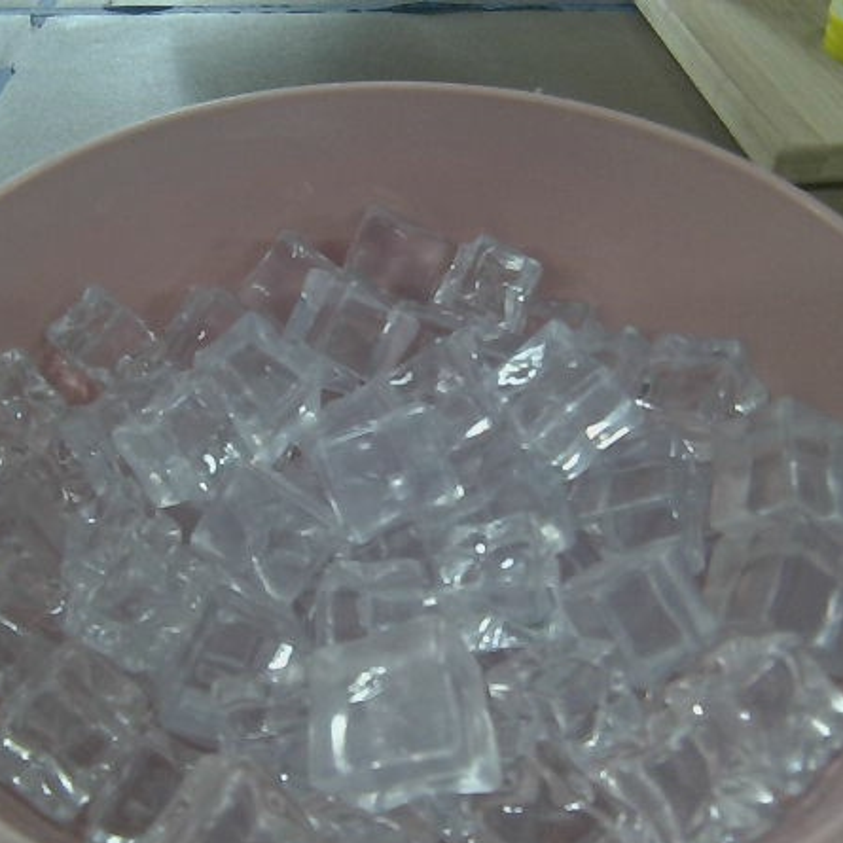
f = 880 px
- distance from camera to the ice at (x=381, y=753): 13.9 centimeters.
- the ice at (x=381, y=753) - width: 2.9 centimeters.
